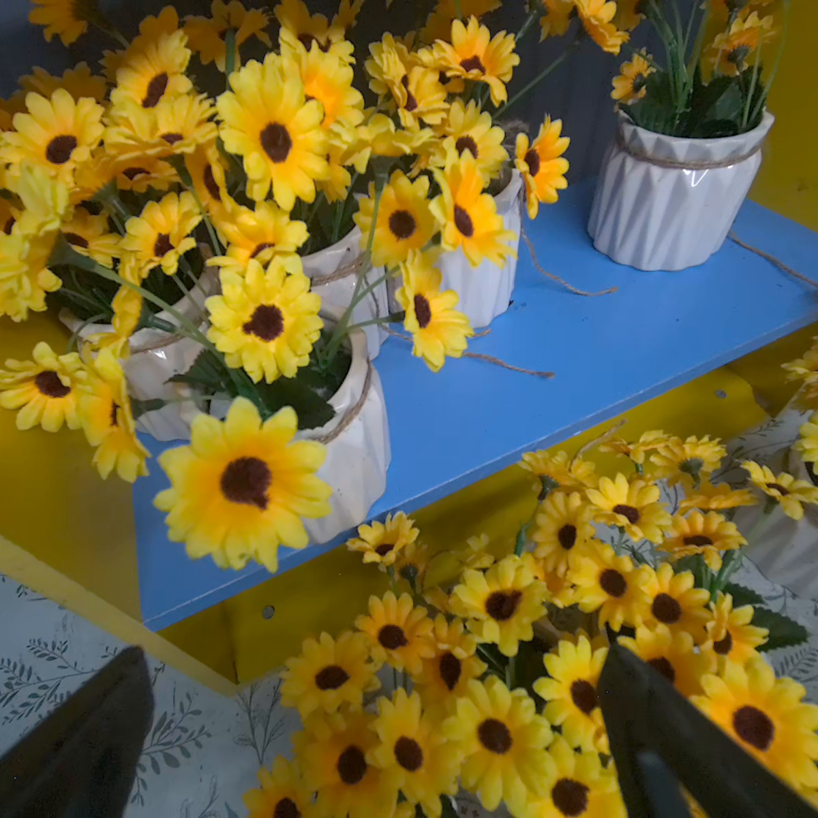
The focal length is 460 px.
From the tips of the fingers, how far is it to the sunflower pot at [674, 185]? Don't use digits.
Thirty-two centimetres.

What's the approach-axis offset to the blue board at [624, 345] from the fingertips? Don't use digits.
Twenty-one centimetres.

Determine whether the blue board is positioned to the right of the gripper in the frame. Yes or no?
Yes.

